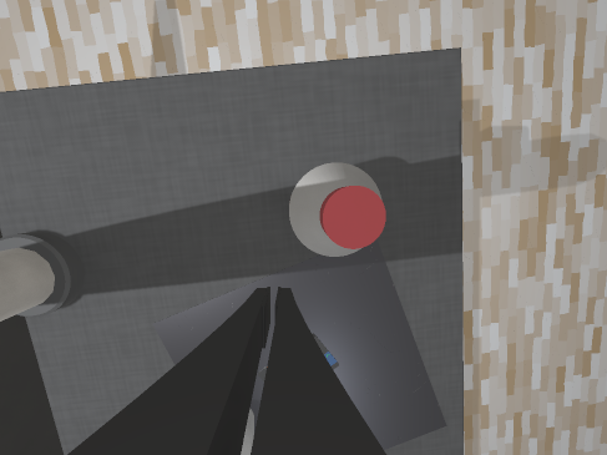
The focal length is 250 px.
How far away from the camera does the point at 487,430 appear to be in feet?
3.841

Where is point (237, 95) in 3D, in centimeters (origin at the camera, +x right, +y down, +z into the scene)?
(-6.9, -13.6, 25.8)

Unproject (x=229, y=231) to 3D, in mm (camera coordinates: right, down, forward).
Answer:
(-83, 5, 276)

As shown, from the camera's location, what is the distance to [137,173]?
10.36 inches

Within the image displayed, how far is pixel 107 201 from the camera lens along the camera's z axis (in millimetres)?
265

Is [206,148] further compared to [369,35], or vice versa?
[369,35]

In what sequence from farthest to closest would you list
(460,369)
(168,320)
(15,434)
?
1. (15,434)
2. (460,369)
3. (168,320)

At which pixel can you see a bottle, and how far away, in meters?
(340, 212), 0.117 meters

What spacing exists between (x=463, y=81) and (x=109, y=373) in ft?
4.225

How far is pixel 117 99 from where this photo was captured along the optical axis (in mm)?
253

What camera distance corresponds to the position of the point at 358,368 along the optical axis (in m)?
0.305

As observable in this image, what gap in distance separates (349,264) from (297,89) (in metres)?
0.197

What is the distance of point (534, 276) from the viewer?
108.0 centimetres

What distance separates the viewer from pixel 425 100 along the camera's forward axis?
0.269m

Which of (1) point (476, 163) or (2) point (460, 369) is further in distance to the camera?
(1) point (476, 163)

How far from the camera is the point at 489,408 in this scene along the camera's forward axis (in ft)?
3.789

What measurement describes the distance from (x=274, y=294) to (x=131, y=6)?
1175 millimetres

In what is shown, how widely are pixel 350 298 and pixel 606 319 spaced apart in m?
1.558
